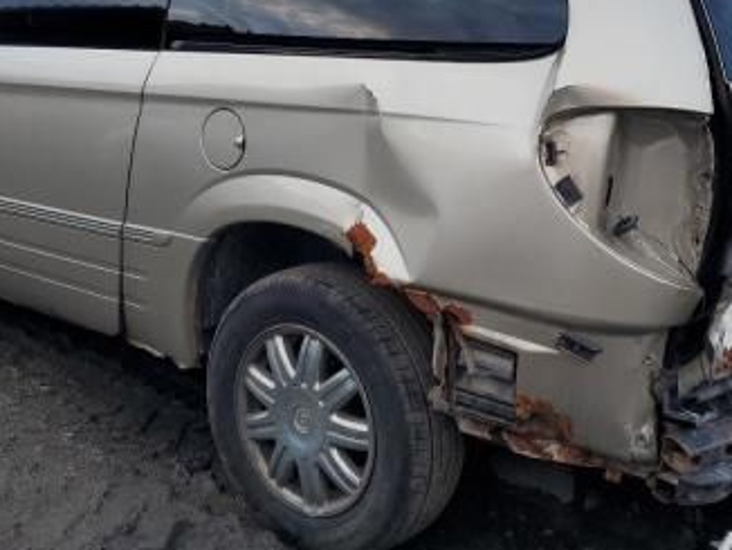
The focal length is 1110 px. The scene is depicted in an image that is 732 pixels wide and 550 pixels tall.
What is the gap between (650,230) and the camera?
2.25 m

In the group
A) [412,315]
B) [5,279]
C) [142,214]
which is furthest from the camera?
[5,279]

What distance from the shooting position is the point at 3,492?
3.20m

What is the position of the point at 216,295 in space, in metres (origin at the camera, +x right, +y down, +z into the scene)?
(-0.41, 0.05, 3.08)

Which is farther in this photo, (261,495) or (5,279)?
(5,279)

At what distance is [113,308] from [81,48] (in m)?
0.78

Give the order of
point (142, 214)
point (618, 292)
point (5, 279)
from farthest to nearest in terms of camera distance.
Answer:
point (5, 279) → point (142, 214) → point (618, 292)

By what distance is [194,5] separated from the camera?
9.76 ft

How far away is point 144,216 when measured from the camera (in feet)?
10.1

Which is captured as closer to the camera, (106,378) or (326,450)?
(326,450)

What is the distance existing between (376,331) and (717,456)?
79 centimetres

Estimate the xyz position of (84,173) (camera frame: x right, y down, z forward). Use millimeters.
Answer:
(-820, -294, 3210)

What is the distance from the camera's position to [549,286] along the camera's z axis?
7.41 feet

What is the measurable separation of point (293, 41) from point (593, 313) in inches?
41.2

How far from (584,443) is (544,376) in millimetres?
162

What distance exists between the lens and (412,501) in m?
2.63

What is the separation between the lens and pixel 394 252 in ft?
8.13

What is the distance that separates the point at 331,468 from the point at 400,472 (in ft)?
0.81

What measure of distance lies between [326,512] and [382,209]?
0.82m

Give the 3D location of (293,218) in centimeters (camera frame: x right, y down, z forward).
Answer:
(-18, -14, 268)

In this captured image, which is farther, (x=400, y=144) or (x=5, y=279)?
(x=5, y=279)

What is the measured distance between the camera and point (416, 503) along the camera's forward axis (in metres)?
2.64

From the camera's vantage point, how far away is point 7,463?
3.37m
